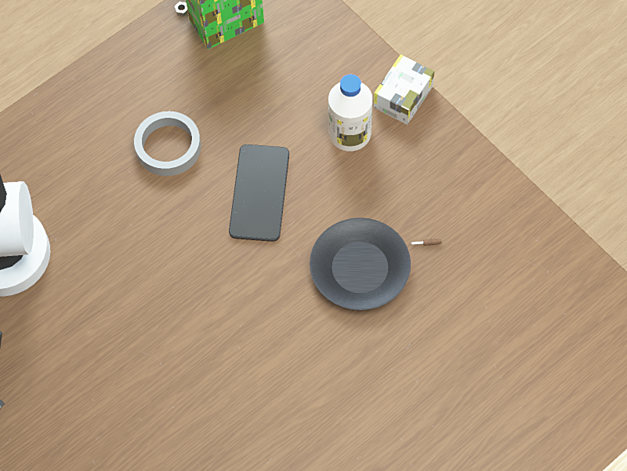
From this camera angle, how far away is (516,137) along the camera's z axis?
3028mm

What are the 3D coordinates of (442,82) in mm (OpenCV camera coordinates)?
(299, -355, 3095)

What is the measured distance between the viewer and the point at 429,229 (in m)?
1.963

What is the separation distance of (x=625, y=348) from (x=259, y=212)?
1.840 feet

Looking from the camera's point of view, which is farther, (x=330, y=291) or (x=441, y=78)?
(x=441, y=78)

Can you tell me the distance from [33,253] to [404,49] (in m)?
1.441

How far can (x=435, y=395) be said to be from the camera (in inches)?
72.96

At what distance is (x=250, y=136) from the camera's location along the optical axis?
2.037m

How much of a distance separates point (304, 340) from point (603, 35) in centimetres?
155.9

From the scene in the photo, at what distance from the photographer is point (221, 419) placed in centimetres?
184.4

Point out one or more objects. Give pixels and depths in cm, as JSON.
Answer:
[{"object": "bottle", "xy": [349, 114], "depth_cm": 193.1}, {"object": "box", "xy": [404, 89], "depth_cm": 201.6}]

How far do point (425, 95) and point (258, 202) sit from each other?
1.030 feet

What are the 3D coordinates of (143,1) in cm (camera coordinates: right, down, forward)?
(-40.8, -56.0, 320.8)

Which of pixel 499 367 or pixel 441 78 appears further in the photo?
pixel 441 78

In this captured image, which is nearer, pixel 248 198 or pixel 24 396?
pixel 24 396

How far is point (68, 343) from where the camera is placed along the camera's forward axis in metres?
1.896

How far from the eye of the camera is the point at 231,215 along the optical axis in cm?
197.0

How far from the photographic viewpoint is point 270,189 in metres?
1.988
